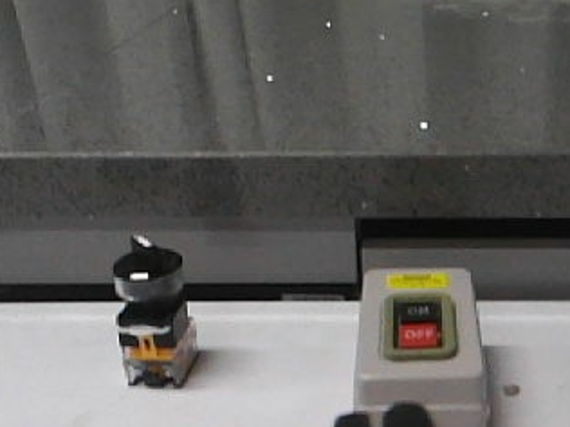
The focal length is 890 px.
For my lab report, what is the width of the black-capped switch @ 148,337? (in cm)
Measured across, the black-capped switch @ 148,337 comes to 3.6 cm.
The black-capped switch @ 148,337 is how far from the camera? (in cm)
The black-capped switch @ 148,337 sits 44.8 cm from the camera.
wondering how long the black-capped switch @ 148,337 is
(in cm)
A ruler laid along the black-capped switch @ 148,337 would read about 7.6 cm.
